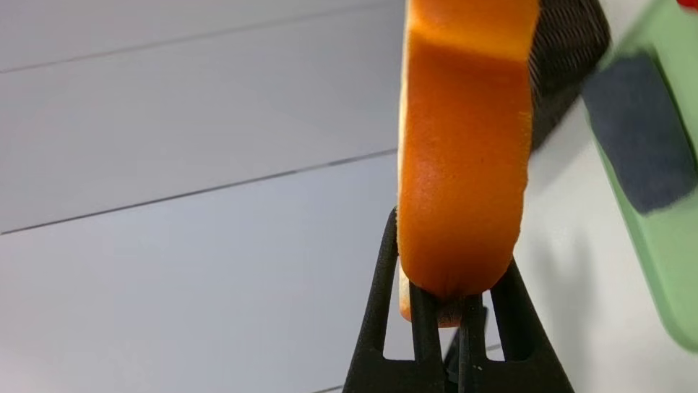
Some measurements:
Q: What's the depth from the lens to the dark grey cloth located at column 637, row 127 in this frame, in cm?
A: 36.2 cm
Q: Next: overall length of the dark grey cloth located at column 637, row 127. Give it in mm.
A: 123 mm
